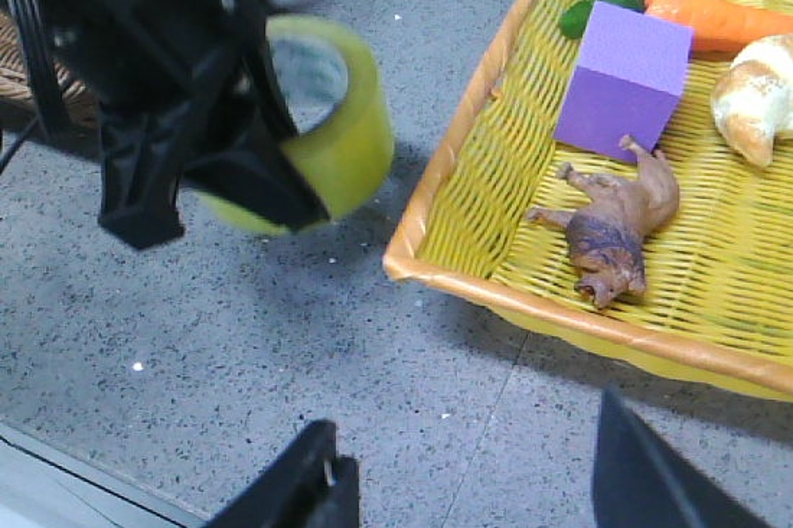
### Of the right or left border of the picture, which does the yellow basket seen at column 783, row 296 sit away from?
Left.

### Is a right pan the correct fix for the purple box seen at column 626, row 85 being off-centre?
Yes.

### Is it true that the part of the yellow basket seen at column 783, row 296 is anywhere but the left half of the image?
Yes.

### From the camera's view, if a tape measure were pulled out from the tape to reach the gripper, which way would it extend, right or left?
Right.

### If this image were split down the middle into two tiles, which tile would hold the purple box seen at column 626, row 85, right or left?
Right.

